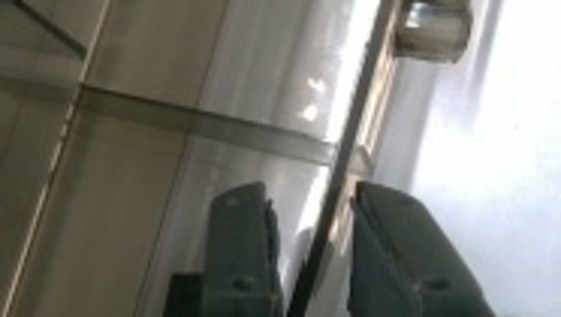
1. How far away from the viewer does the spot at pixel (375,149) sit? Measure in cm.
Approx. 12.1 cm.
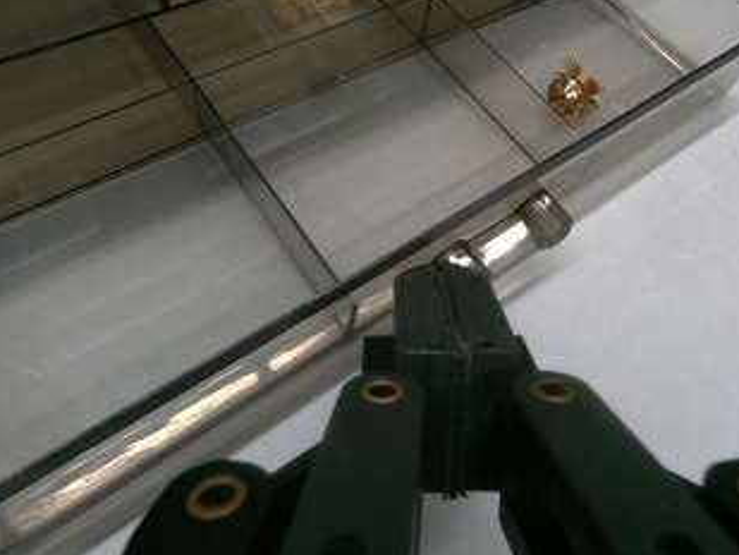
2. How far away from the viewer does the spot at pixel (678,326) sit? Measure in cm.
Approx. 12.5 cm.
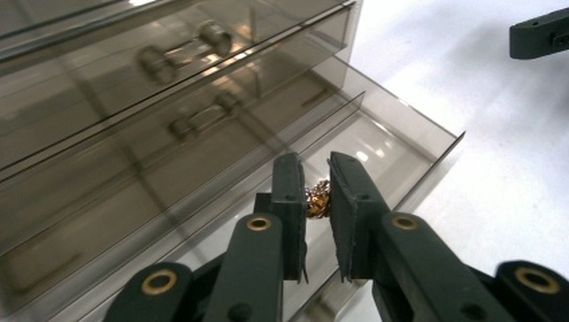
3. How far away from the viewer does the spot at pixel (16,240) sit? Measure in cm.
Approx. 10.9 cm.
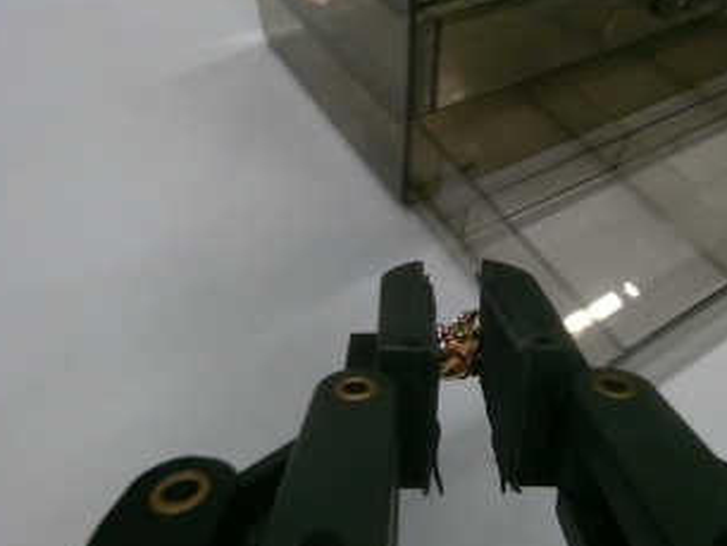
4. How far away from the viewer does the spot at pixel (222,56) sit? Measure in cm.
Approx. 25.0 cm.
